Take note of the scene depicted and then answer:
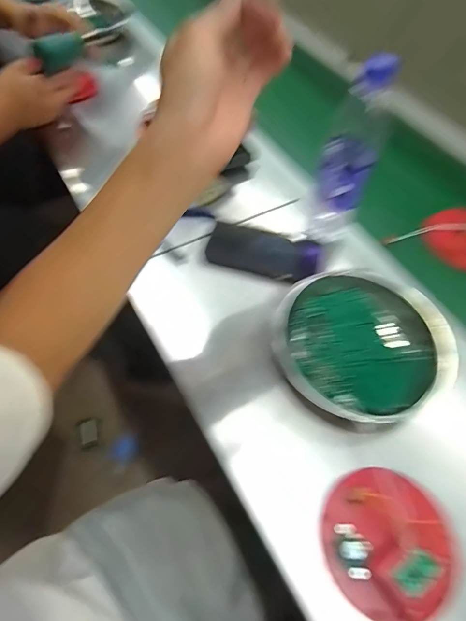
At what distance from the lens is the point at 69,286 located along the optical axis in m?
0.314

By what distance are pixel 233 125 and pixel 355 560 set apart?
1.241ft

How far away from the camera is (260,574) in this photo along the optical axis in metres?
0.465

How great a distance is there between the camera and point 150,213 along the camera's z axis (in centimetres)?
30.6

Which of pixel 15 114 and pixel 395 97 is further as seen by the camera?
pixel 15 114

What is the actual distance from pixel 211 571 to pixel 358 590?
0.231 m

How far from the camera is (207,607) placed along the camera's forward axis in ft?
1.512

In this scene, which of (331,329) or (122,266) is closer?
(122,266)

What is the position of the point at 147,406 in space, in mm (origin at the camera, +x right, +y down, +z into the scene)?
(-256, 289, 1128)

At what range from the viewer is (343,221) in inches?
21.50

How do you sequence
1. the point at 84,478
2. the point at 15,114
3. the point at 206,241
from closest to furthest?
the point at 206,241, the point at 15,114, the point at 84,478

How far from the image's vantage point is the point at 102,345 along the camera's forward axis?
1154mm

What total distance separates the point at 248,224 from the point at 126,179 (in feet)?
0.982

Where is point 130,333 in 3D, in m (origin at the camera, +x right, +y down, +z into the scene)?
(-0.317, 0.072, 1.161)

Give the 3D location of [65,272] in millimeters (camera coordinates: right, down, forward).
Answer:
(-138, -32, 310)

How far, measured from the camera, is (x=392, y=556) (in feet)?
1.071

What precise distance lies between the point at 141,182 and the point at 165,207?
2.6cm

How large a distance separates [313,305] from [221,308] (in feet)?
0.409

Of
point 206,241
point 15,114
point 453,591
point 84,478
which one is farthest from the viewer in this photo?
point 84,478

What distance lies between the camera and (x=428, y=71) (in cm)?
54.3

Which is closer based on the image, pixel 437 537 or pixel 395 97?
pixel 437 537

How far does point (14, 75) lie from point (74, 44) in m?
0.110

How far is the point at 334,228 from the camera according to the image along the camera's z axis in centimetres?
54.9
